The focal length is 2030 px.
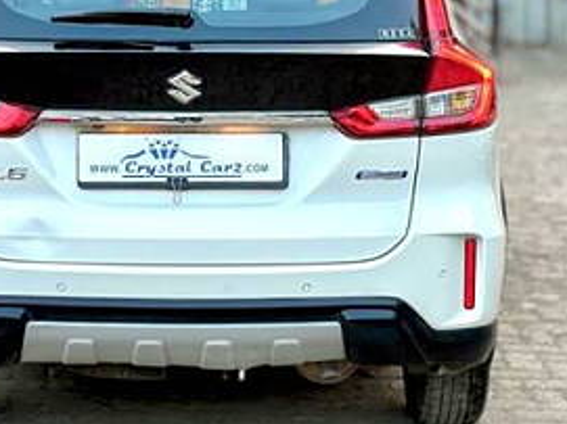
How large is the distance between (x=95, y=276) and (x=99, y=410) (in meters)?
1.14

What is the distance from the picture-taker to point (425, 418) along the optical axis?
606 cm

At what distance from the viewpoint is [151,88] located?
5238mm

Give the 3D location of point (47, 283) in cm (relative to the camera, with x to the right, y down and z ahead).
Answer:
(-61, 19, 526)

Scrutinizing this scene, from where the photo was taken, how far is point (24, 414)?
622cm

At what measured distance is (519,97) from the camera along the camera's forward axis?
524 inches

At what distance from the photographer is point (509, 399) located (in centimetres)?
647

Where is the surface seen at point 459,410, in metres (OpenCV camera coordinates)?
(0.52, 0.58, 6.01)

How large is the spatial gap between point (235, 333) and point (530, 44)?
11.0 meters

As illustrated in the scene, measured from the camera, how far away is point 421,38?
5.42m

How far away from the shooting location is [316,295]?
5.29m

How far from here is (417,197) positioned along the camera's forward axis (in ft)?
17.6

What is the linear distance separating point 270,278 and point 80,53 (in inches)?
30.2

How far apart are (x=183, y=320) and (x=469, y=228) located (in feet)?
2.64

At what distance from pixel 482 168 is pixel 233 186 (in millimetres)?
691

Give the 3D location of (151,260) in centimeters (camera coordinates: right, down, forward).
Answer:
(-34, 12, 524)

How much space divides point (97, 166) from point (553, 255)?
12.1 feet

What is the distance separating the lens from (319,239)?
5280 mm
